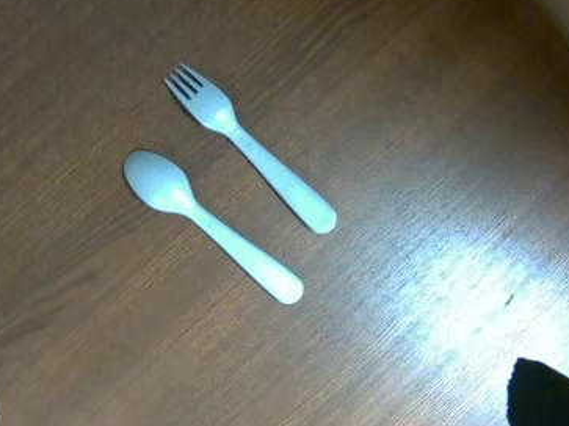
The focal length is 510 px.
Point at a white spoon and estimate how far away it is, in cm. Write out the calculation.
Pixel: (155, 177)
Opposite edges: (129, 155), (289, 303)
Span in the image = sqrt((289 - 129)**2 + (303 - 155)**2) = 218 px
Real span ~ 15.8 cm
Distance = focal length * real span / span in the image = 510 * 15.8 / 218 = 37.0 cm
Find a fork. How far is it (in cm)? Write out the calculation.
Pixel: (198, 93)
Opposite edges: (173, 70), (331, 227)
Span in the image = sqrt((331 - 173)**2 + (227 - 70)**2) = 223 px
Real span ~ 15.9 cm
Distance = focal length * real span / span in the image = 510 * 15.9 / 223 = 36.4 cm
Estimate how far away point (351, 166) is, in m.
0.377
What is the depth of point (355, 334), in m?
0.390
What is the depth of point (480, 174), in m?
0.390
